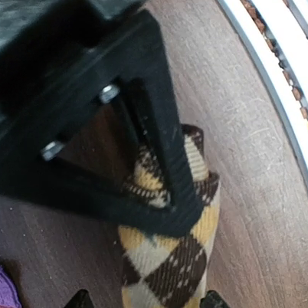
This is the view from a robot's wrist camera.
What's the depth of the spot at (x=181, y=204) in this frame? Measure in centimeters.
9.5 centimetres.
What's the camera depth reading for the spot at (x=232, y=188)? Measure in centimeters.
14.9 centimetres.
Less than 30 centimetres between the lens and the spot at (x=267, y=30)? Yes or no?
Yes.
